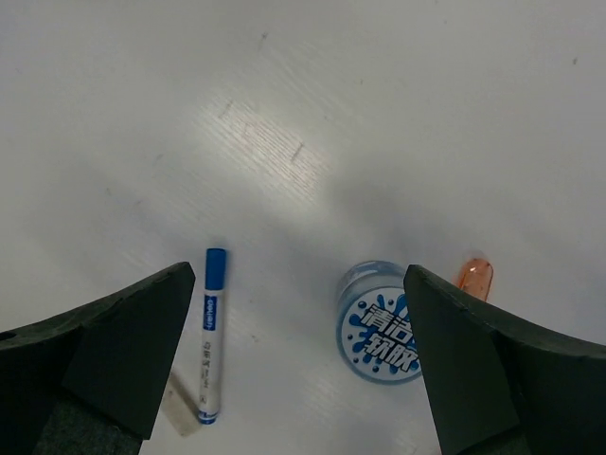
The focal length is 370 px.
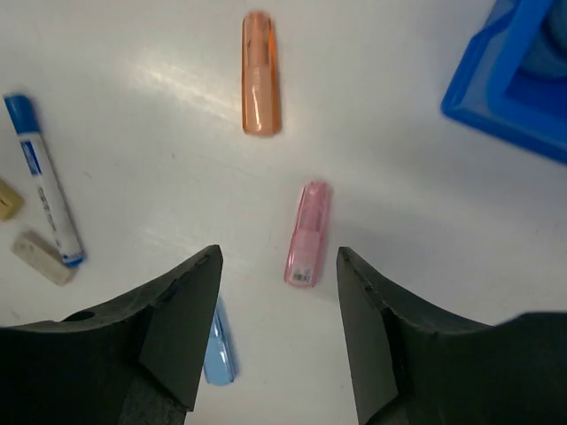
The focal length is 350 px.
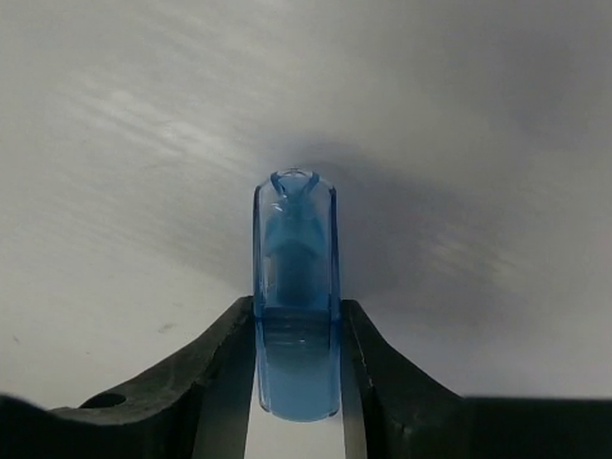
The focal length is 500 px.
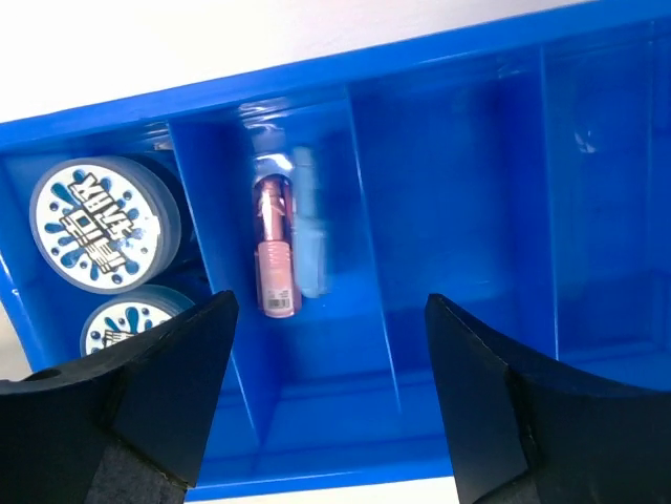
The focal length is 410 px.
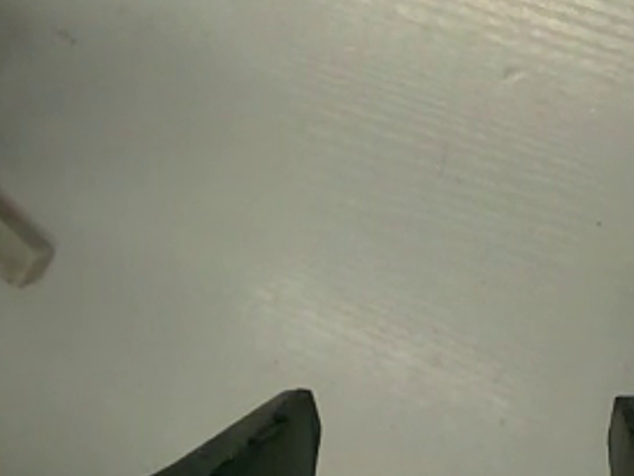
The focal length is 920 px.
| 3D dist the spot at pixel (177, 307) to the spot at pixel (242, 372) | 37 millimeters |
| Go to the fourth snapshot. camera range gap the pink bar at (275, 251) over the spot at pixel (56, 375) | 166 millimeters |
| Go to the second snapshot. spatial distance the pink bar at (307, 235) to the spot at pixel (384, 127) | 100 millimeters |
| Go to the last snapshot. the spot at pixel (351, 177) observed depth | 338 millimeters |
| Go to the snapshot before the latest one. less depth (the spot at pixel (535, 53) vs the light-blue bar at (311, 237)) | the spot at pixel (535, 53) |
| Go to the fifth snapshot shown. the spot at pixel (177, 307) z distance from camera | 382 millimeters |
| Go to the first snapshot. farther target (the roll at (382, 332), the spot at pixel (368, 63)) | the spot at pixel (368, 63) |
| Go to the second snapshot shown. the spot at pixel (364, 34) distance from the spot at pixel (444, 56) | 58 millimeters |
